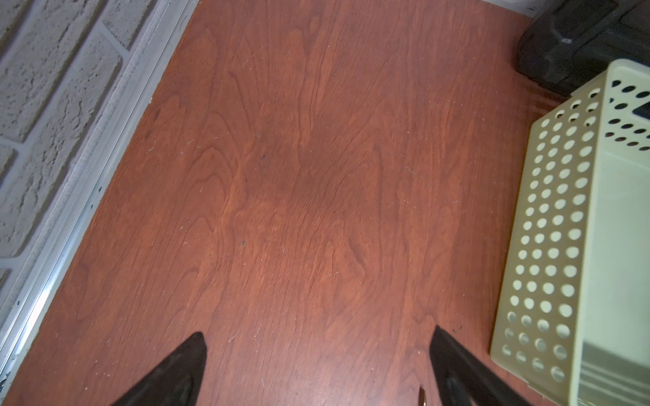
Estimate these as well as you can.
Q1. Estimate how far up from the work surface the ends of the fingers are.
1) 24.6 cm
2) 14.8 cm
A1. 2

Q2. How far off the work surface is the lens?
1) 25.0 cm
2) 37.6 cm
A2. 1

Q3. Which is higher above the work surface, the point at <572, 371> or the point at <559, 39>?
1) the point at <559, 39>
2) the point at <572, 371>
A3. 2

